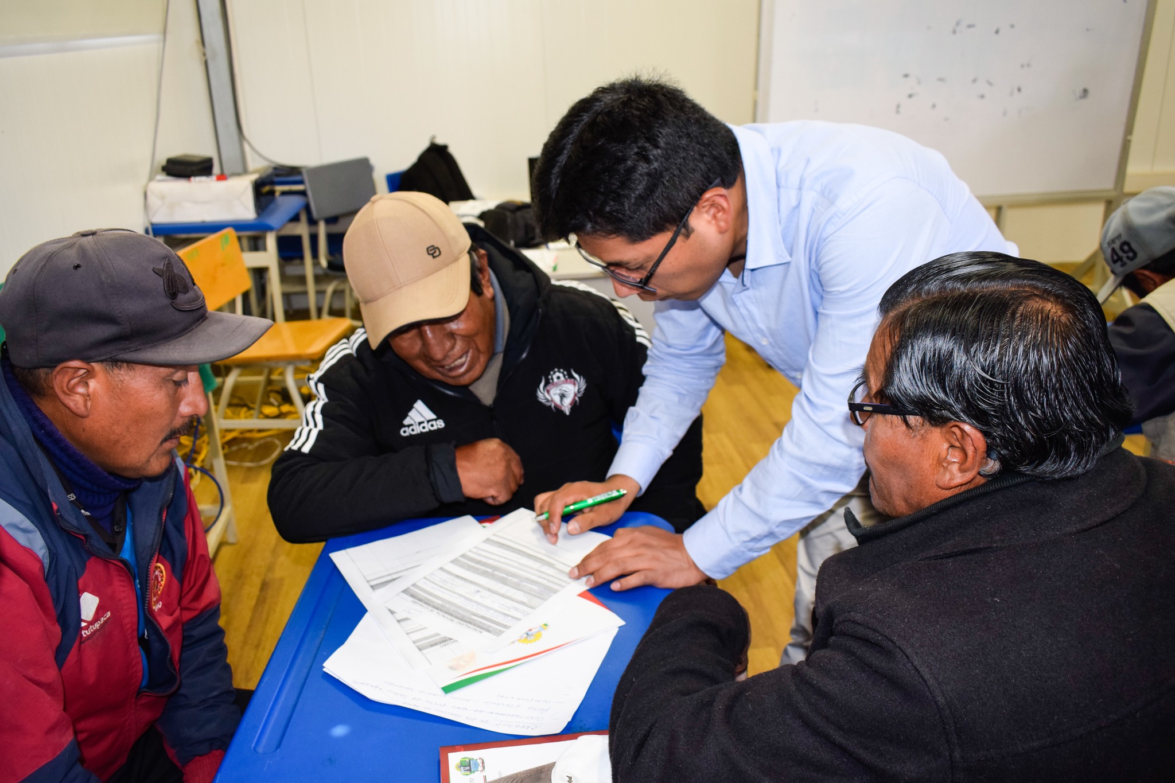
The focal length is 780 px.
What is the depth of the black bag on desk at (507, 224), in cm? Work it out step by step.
Edges: (478, 215), (543, 243)
Physical span ≈ 36.5 cm
Span in pixels = √((543 - 478)² + (243 - 215)²) = 71 px
Depth = focal length · physical span / span in pixels = 780 · 36.5 / 71 = 401.0 cm
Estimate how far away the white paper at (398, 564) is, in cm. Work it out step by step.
Edges: (339, 570), (484, 529)
Physical span ≈ 25.6 cm
Span in pixels = √((484 - 339)² + (570 - 529)²) = 151 px
Depth = focal length · physical span / span in pixels = 780 · 25.6 / 151 = 132.2 cm
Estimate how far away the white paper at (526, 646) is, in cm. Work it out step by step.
Edges: (430, 677), (606, 607)
Physical span ≈ 26.9 cm
Span in pixels = √((606 - 430)² + (677 - 607)²) = 189 px
Depth = focal length · physical span / span in pixels = 780 · 26.9 / 189 = 111.0 cm
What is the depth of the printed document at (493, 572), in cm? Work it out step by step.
Edges: (379, 598), (608, 536)
Physical span ≈ 38.0 cm
Span in pixels = √((608 - 379)² + (598 - 536)²) = 237 px
Depth = focal length · physical span / span in pixels = 780 · 38.0 / 237 = 125.1 cm
